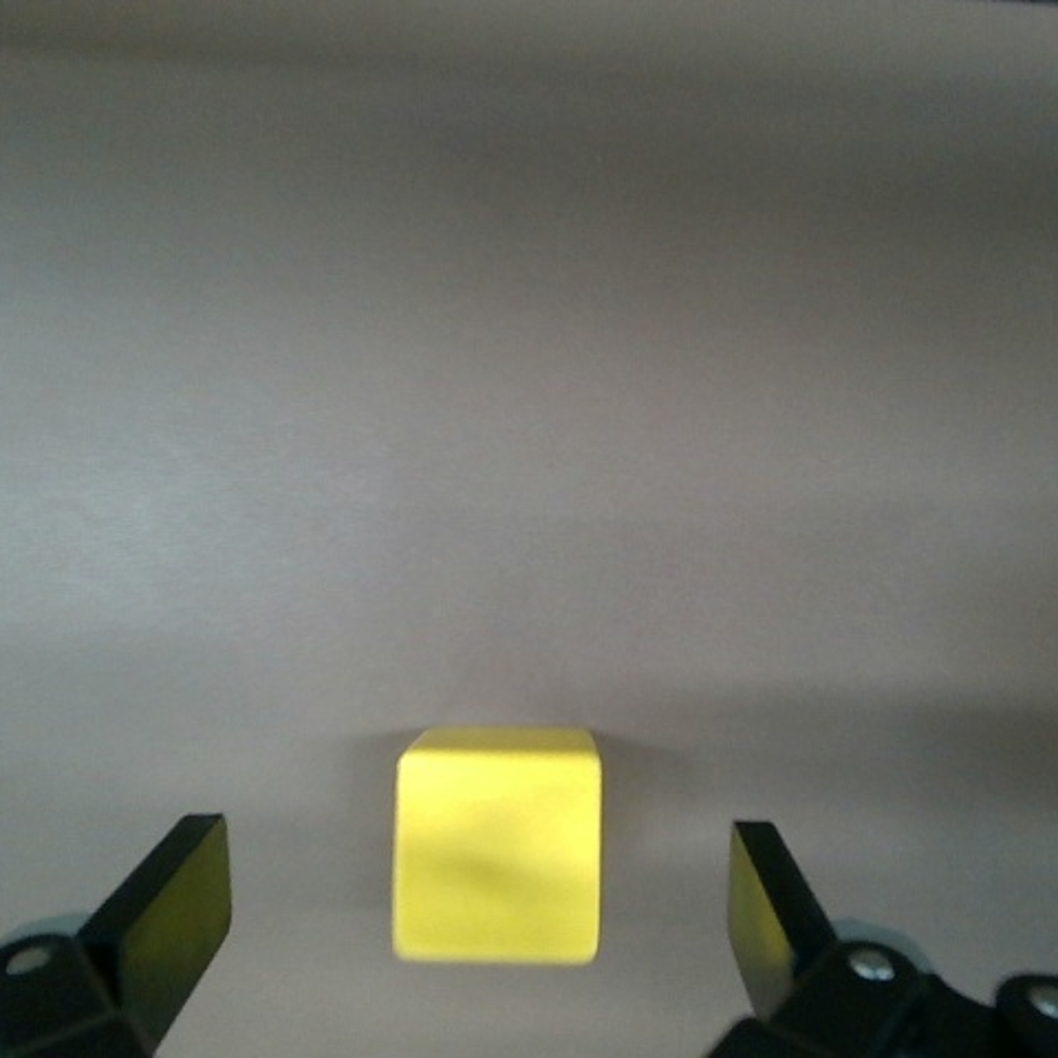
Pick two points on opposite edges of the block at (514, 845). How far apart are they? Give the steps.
Real size ≈ 4.9 cm
Opposite edges: (395, 845), (600, 845)
Size in pixels = 600 - 395 = 205 px
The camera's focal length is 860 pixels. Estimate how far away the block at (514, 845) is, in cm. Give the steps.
Distance = focal length * real size / size in pixels = 860 * 4.9 / 205 = 20.6 cm
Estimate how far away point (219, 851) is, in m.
0.146
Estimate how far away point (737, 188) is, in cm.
27.5
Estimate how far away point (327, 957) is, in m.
0.250
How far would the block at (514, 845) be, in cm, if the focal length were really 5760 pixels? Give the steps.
Distance = focal length * real size / size in pixels = 5760 * 4.9 / 205 = 137.7 cm
